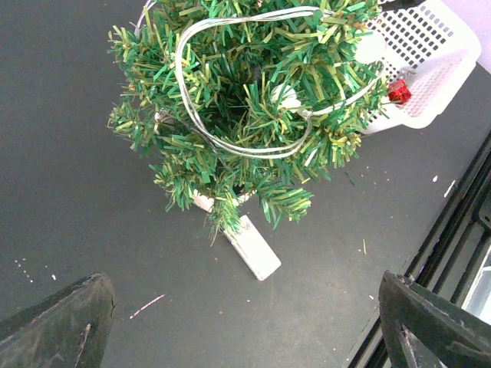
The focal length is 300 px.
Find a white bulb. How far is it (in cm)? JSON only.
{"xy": [372, 46], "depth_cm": 14.5}
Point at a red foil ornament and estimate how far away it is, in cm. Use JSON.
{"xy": [400, 95], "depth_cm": 48.2}
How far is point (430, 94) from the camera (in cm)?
44.2
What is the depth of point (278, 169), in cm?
20.2
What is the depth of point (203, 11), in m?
0.149
